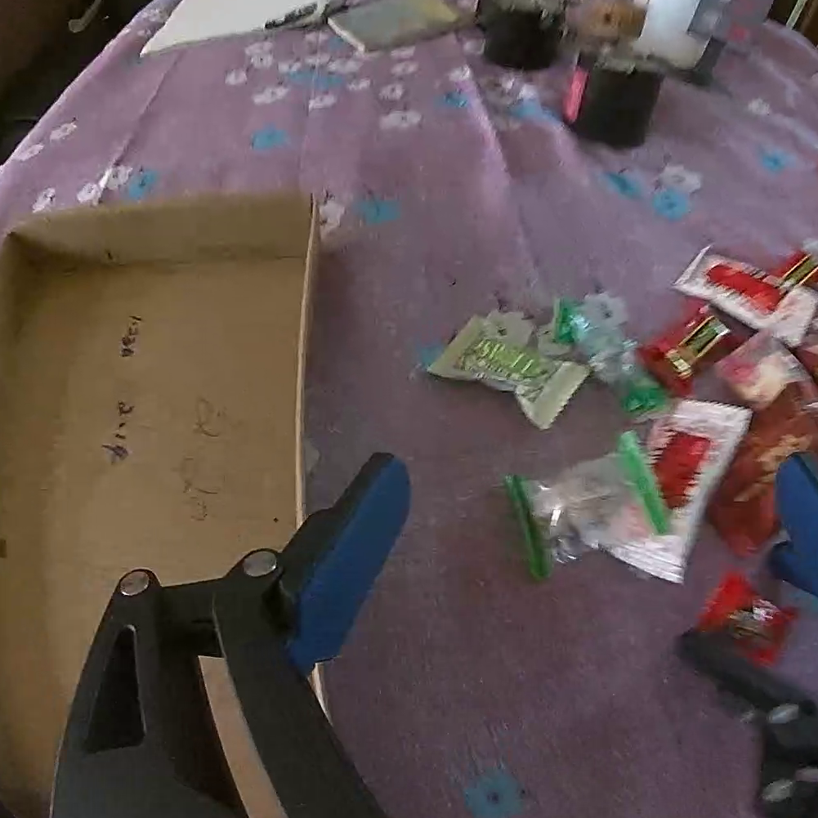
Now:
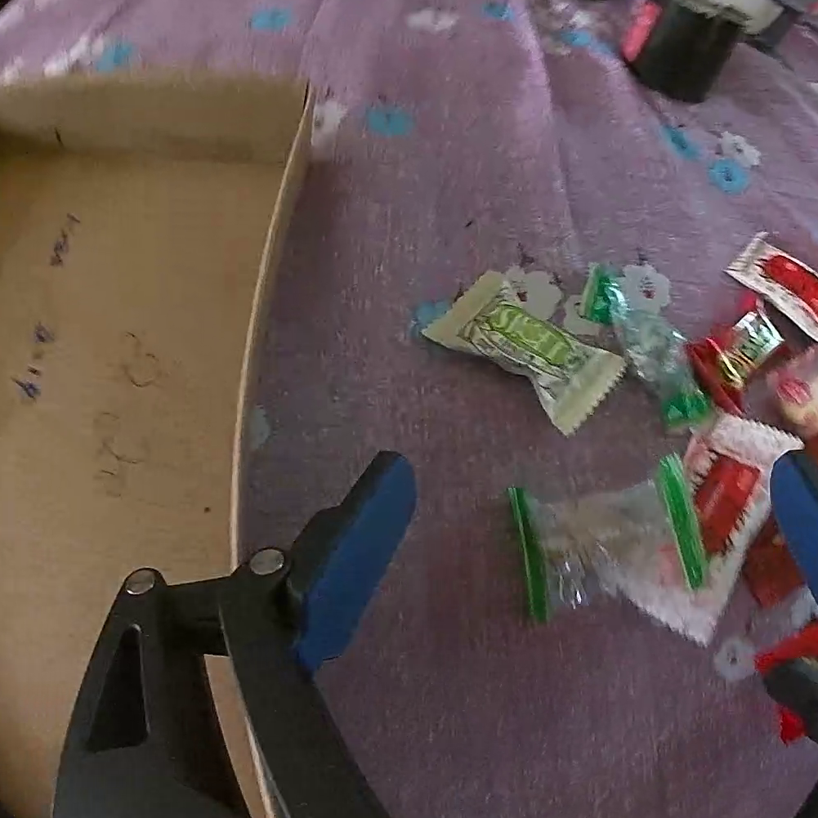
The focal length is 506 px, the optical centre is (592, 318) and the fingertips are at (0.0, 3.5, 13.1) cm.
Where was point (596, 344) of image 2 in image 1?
[564, 359]
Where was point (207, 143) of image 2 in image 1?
[237, 248]
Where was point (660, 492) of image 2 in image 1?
[621, 462]
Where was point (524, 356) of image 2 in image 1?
[503, 374]
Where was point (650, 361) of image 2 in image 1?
[608, 366]
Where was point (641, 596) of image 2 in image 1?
[618, 549]
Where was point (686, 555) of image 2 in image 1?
[651, 510]
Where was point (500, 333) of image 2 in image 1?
[484, 360]
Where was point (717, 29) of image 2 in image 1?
[639, 80]
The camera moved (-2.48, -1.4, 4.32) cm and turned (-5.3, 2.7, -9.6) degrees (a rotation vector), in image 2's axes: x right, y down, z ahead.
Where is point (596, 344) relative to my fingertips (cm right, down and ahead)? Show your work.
Same point in image 1: (564, 359)
Lens distortion: small
Without the rotation = (564, 359) rotated by (5.3, -2.7, 9.6) degrees = (538, 305)
Disparity in x = 538 − 596 = -58 px
Pixels from centre = 538 − 592 = -54 px
Depth = (focal length × move right − pixels from centre × move ahead) ÷ disparity = (506 × (-2.48) − (-54) × 4.32) ÷ (-58) = (-1254.88 − (-233.28)) ÷ (-58) = -1021.6 ÷ (-58) = 17.6 cm
Right of the camera = (x − centre x) × depth ÷ focal length = (596 − 592) × 17.6 ÷ 506 = 0.1 cm
Down from the camera = (y − centre y) × depth ÷ focal length = (344 − 318) × 17.6 ÷ 506 = 0.9 cm
Offset = (right, down, depth) − fingertips = (0.1, 0.9, 17.6) − (0.0, 3.5, 13.1) = (0.1, -2.6, 4.5) cm
Would closing now pinch that exact spot? no
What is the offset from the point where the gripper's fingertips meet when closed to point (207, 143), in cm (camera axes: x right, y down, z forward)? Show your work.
Same point in image 1: (237, 248)
Lens distortion: too large to triangulate
Depth ≈ 13.6 cm
Right of the camera ≈ -14.0 cm
Down from the camera ≈ -6.4 cm
Offset = (right, down, depth) − fingertips = (-14.0, -6.4, 13.6) − (0.0, 3.5, 13.1) = (-14.0, -9.9, 0.5) cm
Would closing now pinch that exact spot? no
